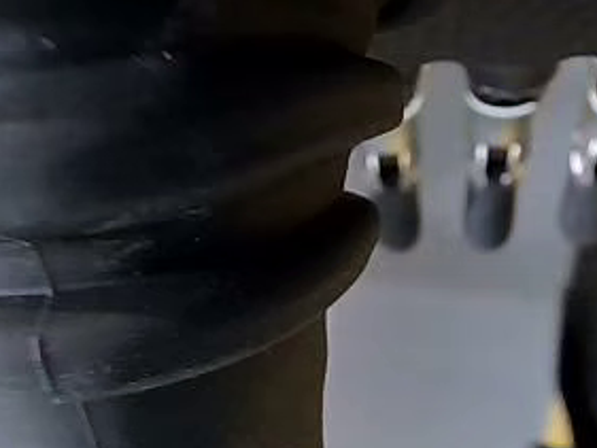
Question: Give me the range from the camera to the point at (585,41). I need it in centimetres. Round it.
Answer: 9 cm

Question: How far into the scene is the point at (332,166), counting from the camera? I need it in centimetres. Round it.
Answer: 7 cm

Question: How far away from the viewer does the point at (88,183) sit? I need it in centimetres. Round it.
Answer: 5 cm

